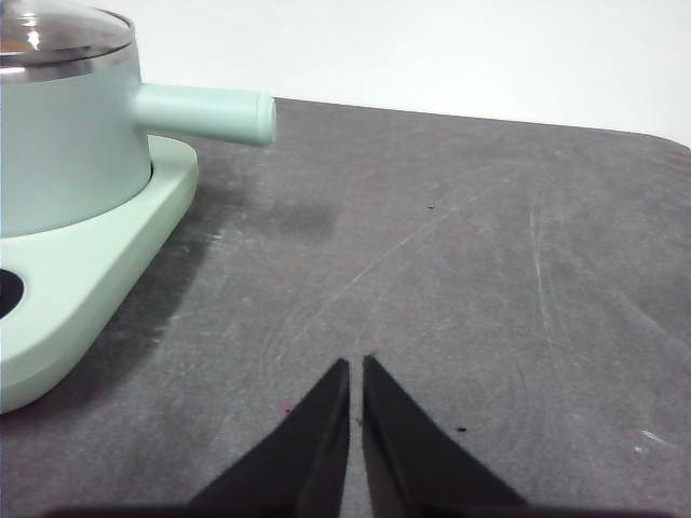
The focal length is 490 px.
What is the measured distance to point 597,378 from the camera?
292mm

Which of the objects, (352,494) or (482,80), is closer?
(352,494)

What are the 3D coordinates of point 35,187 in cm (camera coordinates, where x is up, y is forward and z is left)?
(3.7, 25.5, 16.6)

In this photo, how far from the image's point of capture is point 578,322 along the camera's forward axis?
1.098ft

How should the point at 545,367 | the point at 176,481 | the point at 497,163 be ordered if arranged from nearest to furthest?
the point at 176,481
the point at 545,367
the point at 497,163

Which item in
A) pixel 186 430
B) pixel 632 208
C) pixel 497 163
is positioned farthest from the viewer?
pixel 497 163

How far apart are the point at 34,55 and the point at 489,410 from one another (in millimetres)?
289

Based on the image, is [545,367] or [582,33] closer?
[545,367]

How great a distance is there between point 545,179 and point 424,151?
0.458 feet

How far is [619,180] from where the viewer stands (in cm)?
55.3

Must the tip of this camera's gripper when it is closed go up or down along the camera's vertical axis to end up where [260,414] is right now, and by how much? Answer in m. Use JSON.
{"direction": "down", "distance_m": 0.051}

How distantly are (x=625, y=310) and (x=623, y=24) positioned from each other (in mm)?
462

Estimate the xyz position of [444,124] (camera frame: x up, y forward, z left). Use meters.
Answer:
(0.183, 0.670, -0.124)

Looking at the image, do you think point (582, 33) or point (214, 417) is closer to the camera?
point (214, 417)

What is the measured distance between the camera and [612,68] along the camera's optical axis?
0.659 metres

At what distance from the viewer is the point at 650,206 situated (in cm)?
50.3

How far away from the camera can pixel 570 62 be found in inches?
25.90

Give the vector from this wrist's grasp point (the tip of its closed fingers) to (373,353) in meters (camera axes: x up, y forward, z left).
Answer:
(-0.028, 0.170, -0.010)

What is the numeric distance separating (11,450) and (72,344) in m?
0.055

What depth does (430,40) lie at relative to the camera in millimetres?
655

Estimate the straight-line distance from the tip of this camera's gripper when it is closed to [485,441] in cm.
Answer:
15.4

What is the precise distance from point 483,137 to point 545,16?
0.562 feet

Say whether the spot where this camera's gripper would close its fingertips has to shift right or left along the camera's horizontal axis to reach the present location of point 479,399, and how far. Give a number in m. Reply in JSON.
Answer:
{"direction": "right", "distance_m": 0.068}

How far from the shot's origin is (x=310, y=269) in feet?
1.178

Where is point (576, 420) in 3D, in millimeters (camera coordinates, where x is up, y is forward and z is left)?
(-88, 265, -120)

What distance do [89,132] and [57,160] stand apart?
0.022 meters

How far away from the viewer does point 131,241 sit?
271 mm
